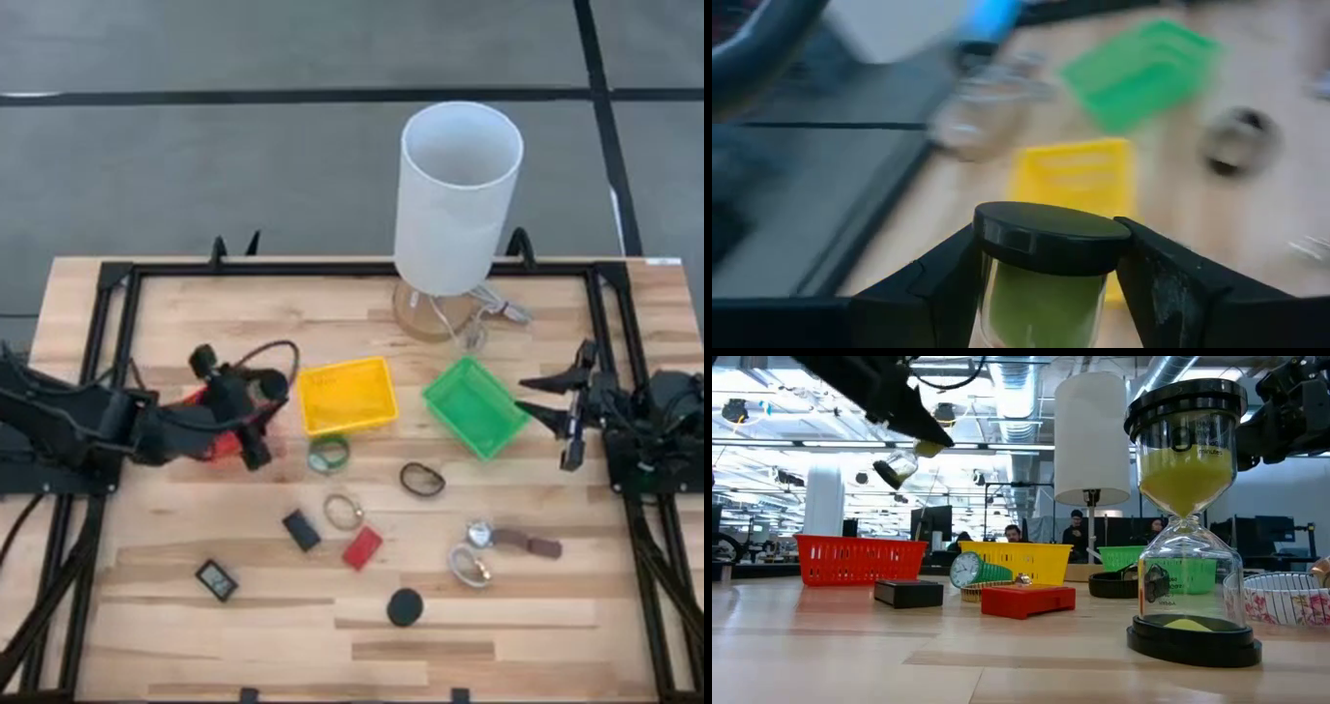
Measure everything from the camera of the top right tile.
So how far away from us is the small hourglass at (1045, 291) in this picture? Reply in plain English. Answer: It's 0.080 metres away.
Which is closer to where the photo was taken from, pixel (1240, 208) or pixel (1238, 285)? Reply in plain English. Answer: Pixel (1238, 285) is nearer.
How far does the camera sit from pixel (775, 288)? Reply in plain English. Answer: It's about 1.757 metres away.
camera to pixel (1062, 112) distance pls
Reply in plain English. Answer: Close to 0.448 metres.
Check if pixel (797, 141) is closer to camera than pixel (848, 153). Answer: no
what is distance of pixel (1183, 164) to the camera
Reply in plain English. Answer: Maybe 0.325 metres.
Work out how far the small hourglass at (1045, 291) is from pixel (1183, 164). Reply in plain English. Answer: Approximately 0.296 metres.
